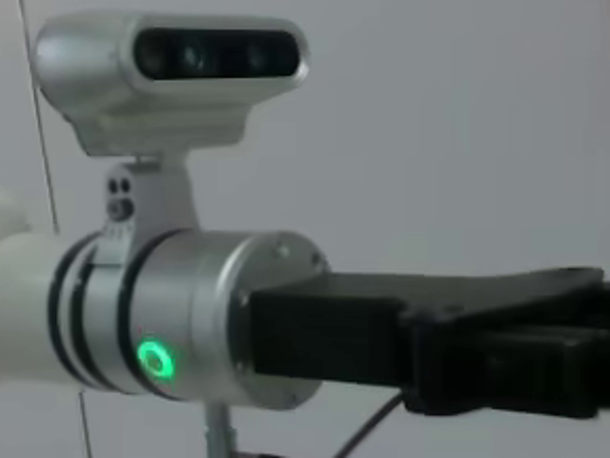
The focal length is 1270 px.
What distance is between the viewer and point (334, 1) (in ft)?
2.738

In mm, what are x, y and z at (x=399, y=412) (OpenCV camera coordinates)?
(63, 121, 838)

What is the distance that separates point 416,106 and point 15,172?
264 millimetres

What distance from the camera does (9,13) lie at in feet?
2.540

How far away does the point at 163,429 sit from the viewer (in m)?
0.791

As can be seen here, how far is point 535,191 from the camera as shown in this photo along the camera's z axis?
872 millimetres

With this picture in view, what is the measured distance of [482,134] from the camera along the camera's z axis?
2.828 feet

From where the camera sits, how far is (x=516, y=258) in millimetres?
867

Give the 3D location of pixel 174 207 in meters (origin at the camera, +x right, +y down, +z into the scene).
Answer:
(-0.046, -0.007, 0.448)

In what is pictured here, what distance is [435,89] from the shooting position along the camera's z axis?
33.59 inches

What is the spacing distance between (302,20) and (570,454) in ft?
1.135

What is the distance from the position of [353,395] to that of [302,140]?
6.68 inches

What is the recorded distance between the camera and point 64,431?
77.2cm

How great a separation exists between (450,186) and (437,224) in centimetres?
2.7

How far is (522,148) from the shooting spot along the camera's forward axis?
87.0 cm

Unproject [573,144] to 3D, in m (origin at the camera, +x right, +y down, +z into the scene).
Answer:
(0.184, -0.058, 0.881)
